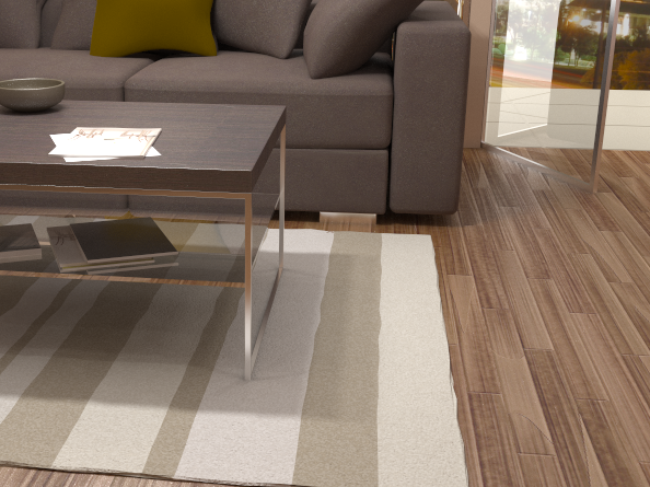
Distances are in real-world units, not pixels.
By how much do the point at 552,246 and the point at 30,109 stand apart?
190cm

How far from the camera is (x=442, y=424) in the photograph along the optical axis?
2.29 metres

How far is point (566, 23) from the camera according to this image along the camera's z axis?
439 centimetres

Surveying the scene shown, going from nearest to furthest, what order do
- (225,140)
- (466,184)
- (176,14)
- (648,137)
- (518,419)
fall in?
1. (518,419)
2. (225,140)
3. (176,14)
4. (466,184)
5. (648,137)

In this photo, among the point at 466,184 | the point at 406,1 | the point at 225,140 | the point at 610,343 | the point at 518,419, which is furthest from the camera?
the point at 466,184

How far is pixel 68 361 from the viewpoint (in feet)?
8.32

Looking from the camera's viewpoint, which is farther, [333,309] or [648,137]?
[648,137]

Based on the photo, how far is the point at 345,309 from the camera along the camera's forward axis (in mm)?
2942

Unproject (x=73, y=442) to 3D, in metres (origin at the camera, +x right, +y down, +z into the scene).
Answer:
(-0.56, 0.45, 2.14)

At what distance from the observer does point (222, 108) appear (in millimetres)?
3030

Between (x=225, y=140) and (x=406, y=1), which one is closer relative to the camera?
(x=225, y=140)

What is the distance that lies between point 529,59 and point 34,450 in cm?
331

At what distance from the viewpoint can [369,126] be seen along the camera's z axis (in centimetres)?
365

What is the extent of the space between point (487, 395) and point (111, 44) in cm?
241

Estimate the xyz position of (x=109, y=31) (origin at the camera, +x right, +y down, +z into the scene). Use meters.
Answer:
(-0.92, -0.91, 4.08)

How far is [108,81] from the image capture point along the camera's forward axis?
3660mm

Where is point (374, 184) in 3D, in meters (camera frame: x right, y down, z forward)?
(0.19, -0.22, 3.72)

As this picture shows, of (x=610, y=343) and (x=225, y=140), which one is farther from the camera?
(x=610, y=343)

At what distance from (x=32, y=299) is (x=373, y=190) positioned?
1.39 m

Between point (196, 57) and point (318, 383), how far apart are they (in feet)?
6.90

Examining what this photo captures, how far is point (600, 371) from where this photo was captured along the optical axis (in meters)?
2.62

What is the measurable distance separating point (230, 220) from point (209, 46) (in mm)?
1478

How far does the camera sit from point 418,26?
11.7ft
